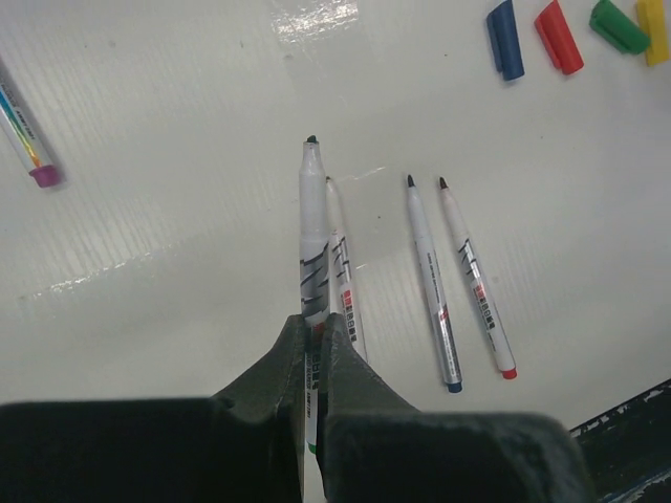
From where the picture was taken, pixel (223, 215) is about 214 millimeters away.
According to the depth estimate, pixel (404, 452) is 32 millimeters from the camera.
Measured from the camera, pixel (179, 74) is 201 millimeters away.
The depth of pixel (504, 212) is 250 millimeters.
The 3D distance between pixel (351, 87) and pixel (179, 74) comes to 88 millimeters.
